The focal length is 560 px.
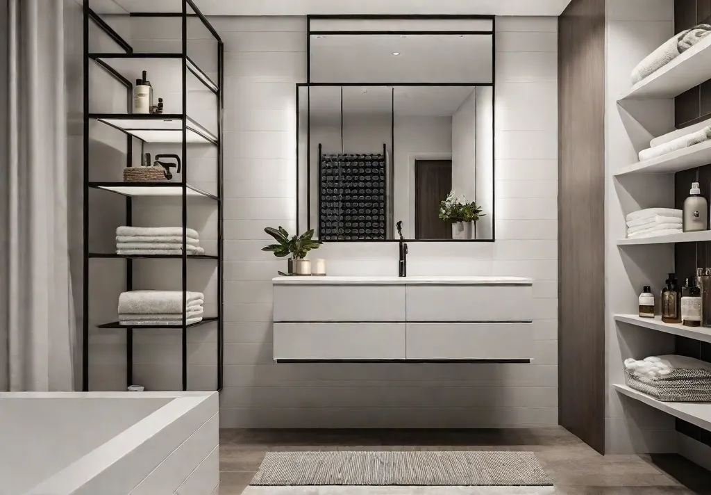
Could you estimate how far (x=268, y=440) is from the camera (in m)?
3.23

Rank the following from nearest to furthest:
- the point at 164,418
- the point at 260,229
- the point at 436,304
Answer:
the point at 164,418 < the point at 436,304 < the point at 260,229

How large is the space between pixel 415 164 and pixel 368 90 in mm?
536

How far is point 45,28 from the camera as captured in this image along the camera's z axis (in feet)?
8.09

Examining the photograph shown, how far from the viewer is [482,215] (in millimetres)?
3451

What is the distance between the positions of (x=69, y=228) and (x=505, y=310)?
7.32 ft

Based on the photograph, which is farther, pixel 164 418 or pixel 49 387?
pixel 49 387

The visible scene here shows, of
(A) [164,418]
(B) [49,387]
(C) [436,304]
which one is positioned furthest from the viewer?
(C) [436,304]

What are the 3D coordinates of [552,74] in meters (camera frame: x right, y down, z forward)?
(1.22, -1.07, 3.49)

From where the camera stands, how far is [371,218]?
3.46 metres

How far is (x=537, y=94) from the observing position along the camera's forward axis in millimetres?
3486

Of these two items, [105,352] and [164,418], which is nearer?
[164,418]

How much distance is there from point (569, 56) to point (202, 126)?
2.18 m

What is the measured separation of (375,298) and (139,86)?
63.5 inches

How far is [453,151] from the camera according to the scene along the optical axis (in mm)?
3443

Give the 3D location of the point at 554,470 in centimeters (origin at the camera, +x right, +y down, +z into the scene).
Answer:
(96, 107, 272)

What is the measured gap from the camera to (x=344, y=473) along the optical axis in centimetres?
264

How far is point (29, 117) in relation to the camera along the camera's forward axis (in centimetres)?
233

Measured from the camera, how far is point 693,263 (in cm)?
272

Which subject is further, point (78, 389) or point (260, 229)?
point (260, 229)

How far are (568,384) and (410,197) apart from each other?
145 cm

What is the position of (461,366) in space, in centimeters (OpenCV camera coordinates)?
(65, 73, 346)

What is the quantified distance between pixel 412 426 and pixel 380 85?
6.88 ft
